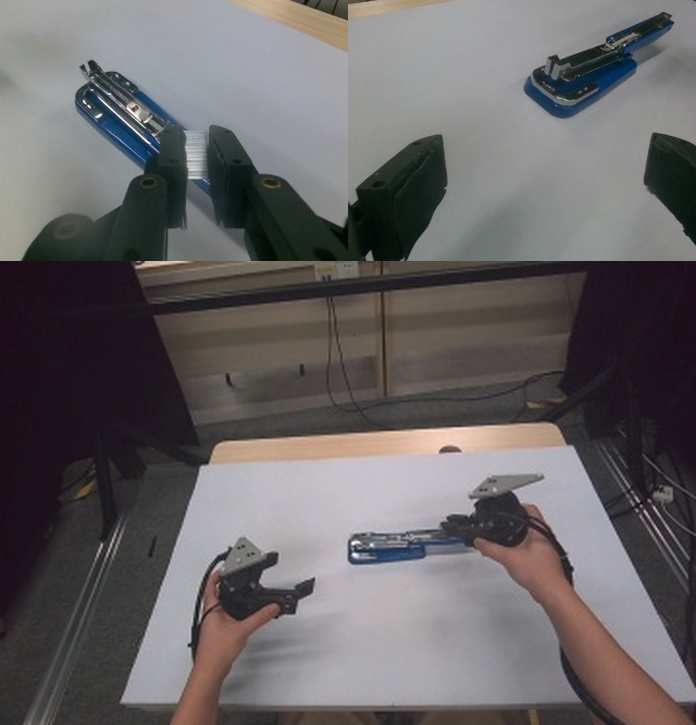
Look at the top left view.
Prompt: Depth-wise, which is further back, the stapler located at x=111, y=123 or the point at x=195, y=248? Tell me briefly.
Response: That's the stapler located at x=111, y=123.

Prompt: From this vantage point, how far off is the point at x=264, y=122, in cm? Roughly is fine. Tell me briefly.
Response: That's 22 cm.

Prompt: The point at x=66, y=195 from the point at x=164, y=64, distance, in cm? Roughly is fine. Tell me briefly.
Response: Just about 17 cm.

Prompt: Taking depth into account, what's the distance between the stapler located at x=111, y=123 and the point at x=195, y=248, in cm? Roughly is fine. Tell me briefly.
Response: Close to 13 cm.

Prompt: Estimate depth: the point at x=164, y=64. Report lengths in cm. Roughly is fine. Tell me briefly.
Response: Estimated at 28 cm.

